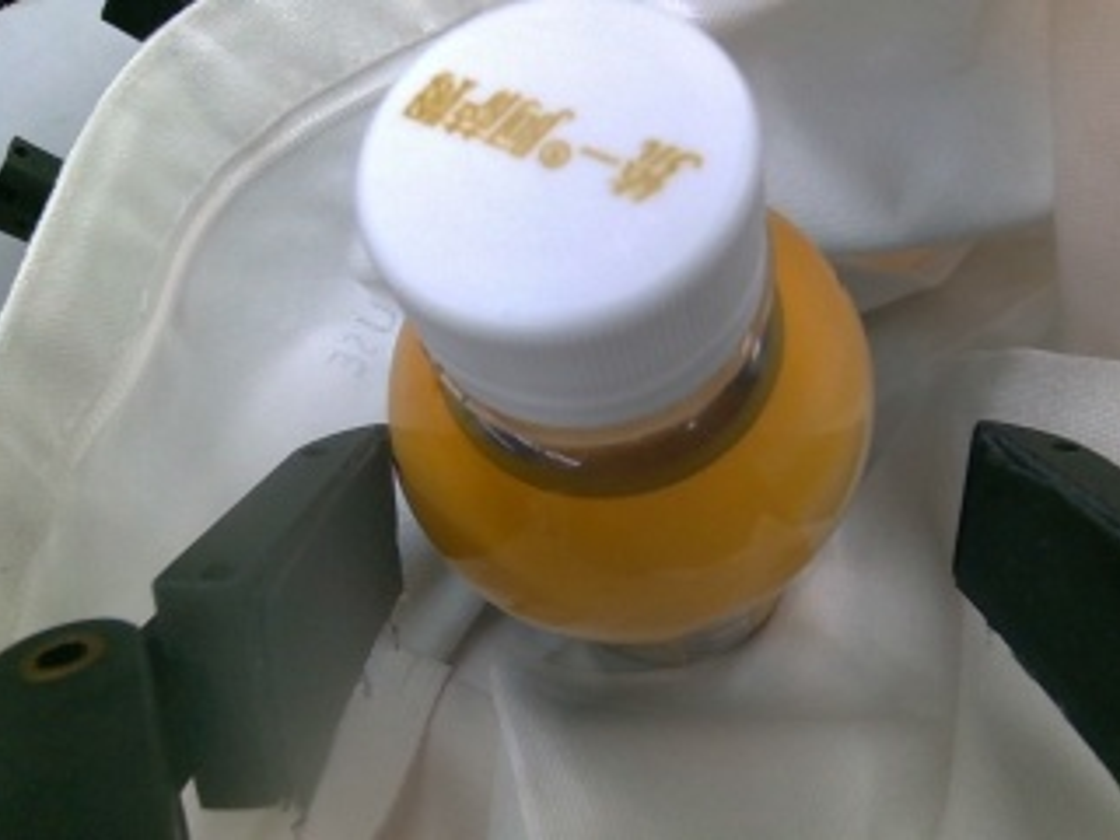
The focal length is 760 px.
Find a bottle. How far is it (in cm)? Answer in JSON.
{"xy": [631, 365], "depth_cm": 5.3}
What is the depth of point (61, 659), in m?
0.062
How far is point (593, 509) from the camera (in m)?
0.068
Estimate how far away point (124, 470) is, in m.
0.137
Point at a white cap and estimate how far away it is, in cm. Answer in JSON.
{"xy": [565, 218], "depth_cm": 5.0}
